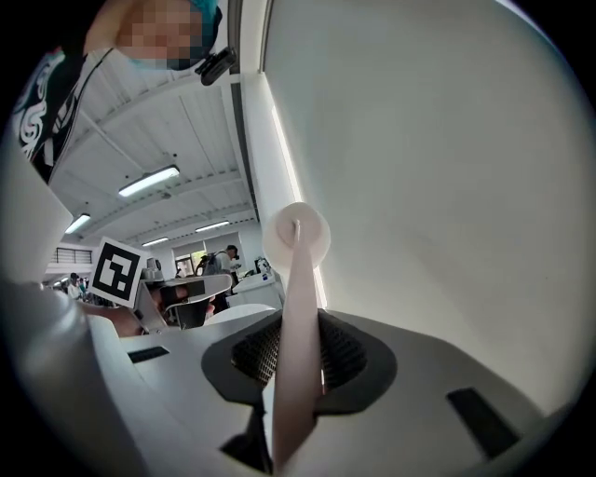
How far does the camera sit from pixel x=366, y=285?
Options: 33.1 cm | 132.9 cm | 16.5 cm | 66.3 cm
33.1 cm
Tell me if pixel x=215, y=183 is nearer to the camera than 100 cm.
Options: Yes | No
No
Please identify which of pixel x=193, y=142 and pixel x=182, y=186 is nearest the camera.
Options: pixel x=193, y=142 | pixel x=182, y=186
pixel x=193, y=142
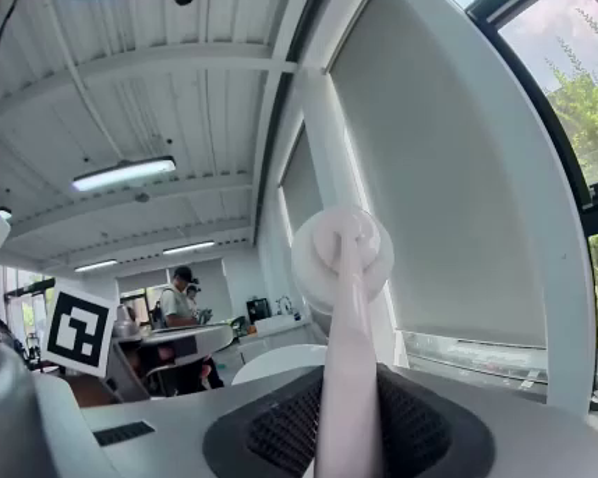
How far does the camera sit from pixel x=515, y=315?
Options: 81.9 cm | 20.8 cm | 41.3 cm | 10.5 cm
41.3 cm
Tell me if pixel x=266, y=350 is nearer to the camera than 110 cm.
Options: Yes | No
No
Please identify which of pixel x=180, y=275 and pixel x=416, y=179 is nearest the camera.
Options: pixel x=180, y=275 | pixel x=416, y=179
pixel x=416, y=179
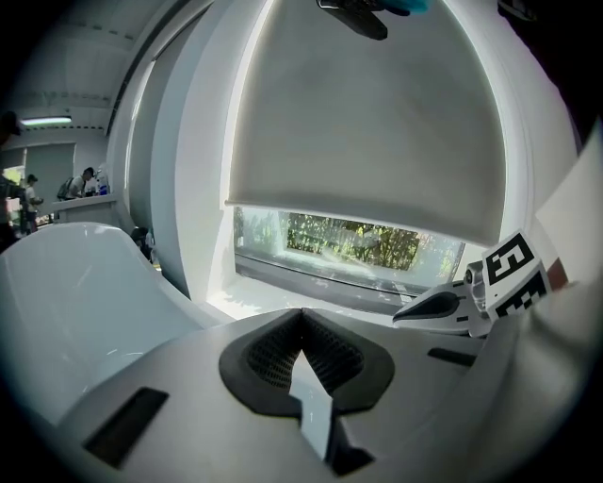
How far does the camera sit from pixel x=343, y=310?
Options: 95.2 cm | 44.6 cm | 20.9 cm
44.6 cm
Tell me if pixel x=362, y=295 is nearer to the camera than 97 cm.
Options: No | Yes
Yes
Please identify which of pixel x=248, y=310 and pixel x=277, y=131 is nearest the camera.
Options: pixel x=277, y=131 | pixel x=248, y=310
pixel x=277, y=131
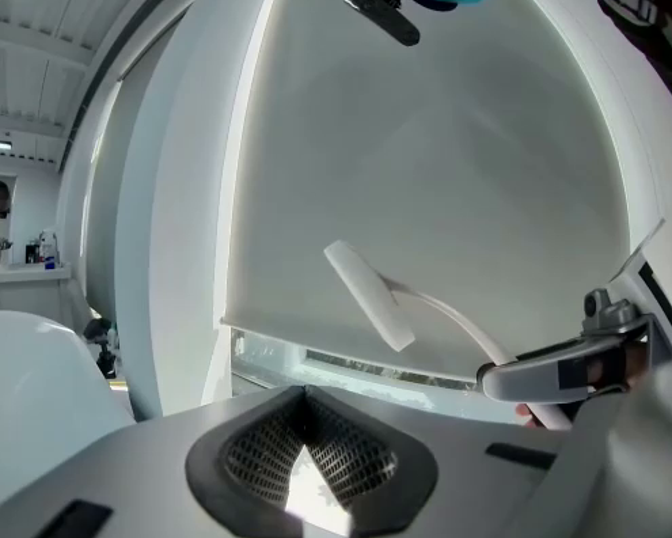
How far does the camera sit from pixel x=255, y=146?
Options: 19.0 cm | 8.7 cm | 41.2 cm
41.2 cm
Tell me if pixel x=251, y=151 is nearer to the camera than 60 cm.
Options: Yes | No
Yes
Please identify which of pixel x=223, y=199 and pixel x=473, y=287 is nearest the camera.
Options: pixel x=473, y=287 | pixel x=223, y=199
pixel x=473, y=287
